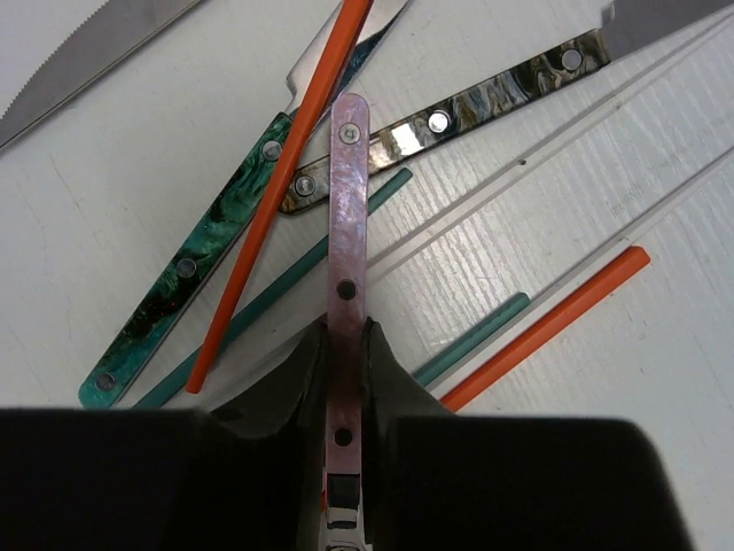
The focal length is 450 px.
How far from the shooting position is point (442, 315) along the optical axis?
151 mm

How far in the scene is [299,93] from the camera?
0.477 feet

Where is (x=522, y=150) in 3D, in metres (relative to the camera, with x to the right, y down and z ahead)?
(0.051, -0.043, 0.148)

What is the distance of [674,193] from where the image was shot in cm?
14.9

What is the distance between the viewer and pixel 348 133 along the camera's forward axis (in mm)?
130

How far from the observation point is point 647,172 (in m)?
0.15

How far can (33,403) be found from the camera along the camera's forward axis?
0.498 ft

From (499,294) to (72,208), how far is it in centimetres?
14.5

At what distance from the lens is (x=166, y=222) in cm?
14.8

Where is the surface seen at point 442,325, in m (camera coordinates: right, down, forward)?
(0.025, 0.014, 0.151)

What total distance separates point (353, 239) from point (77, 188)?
0.312 feet

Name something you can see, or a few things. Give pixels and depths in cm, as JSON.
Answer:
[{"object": "pink-handled utensil", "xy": [348, 219], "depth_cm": 13.4}, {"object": "dark-handled knife", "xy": [459, 109], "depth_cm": 14.1}, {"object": "red chopstick", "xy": [282, 189], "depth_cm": 13.7}]

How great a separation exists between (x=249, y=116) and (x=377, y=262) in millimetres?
64

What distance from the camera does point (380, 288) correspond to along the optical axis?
15.0cm

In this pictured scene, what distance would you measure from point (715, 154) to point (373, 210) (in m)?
0.12

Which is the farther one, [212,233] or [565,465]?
[212,233]

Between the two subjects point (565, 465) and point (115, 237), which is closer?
point (565, 465)
